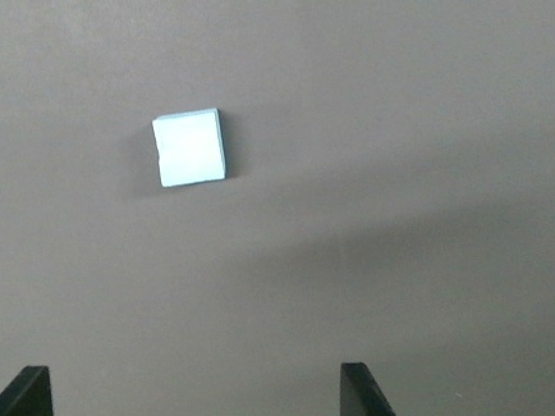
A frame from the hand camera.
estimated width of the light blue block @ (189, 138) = 6 cm
